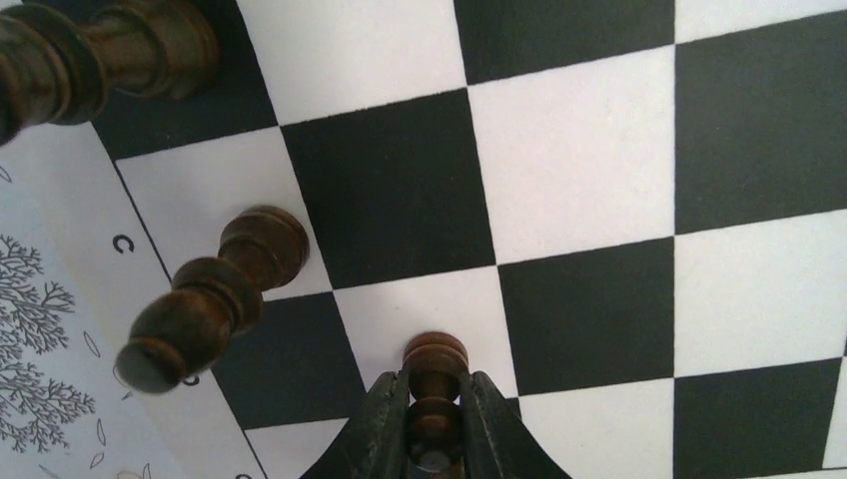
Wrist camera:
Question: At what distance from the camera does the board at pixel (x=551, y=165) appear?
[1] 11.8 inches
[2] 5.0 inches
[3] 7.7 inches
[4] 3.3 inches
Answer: 4

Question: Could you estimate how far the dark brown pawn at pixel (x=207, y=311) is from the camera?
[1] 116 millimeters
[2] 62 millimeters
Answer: 2

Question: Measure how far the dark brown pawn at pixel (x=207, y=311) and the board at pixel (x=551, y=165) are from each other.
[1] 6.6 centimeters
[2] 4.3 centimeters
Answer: 1

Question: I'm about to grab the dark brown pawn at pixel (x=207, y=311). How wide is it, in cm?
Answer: 1.4 centimeters.

